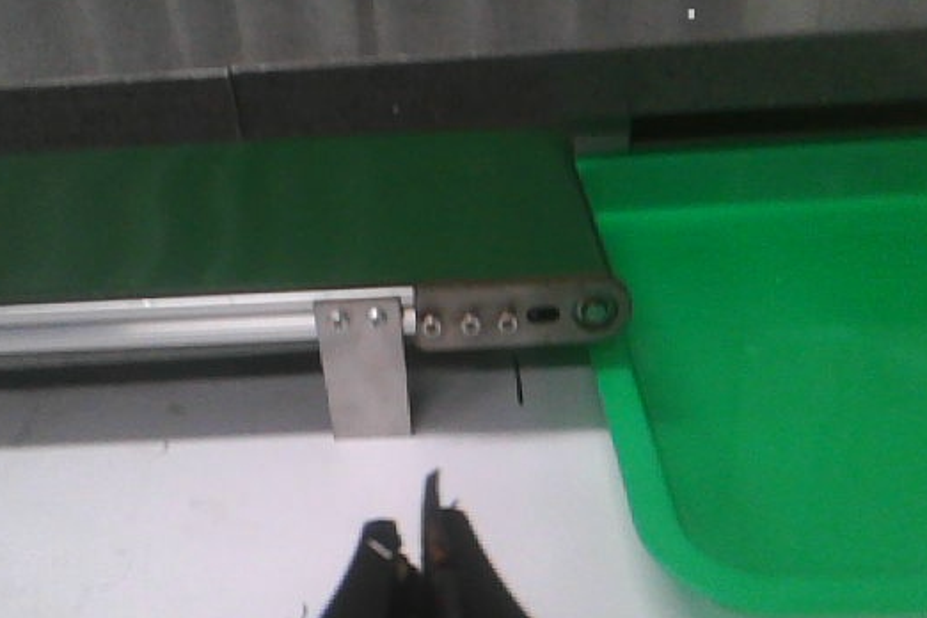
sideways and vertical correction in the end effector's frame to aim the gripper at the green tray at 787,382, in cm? 16.1 to the right / 7.8 down
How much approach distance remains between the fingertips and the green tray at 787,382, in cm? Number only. 25.2
